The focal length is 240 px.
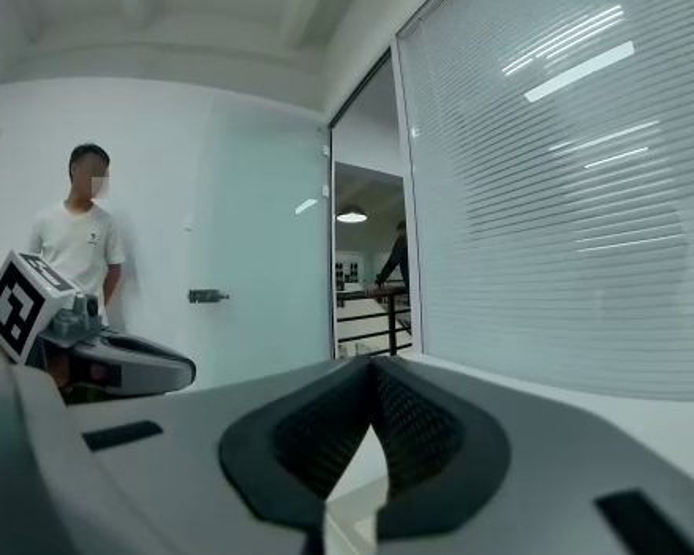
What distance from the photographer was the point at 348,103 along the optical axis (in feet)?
4.693

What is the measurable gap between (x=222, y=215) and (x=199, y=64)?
1.364 metres

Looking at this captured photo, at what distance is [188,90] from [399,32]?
1.440 metres

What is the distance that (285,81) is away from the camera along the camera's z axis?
5.470 feet

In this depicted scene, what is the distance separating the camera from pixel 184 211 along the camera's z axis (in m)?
1.267

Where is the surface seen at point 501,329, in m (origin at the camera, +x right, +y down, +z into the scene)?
(0.422, 0.156, 0.584)

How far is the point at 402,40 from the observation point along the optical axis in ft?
2.769

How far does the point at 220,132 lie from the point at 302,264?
1073 mm

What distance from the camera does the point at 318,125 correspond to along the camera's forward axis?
5.523 feet

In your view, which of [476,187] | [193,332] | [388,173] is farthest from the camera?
[388,173]

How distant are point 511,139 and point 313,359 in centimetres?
162.9

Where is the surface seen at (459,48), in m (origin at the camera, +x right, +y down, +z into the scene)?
(0.399, -0.830, 0.575)

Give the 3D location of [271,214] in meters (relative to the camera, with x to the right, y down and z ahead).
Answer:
(-0.508, -0.409, 1.520)

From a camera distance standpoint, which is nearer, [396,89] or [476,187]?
[476,187]

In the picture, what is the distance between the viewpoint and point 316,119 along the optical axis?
167.8cm

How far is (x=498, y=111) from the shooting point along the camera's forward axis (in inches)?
20.13

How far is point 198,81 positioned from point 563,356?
2523 mm

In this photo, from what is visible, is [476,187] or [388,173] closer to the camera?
[476,187]

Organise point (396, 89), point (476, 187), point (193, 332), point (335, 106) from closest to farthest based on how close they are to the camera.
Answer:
point (476, 187)
point (396, 89)
point (193, 332)
point (335, 106)

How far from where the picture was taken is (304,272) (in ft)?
5.334

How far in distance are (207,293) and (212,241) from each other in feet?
1.019

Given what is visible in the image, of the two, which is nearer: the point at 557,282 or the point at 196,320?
the point at 557,282

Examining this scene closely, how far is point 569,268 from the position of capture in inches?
16.14
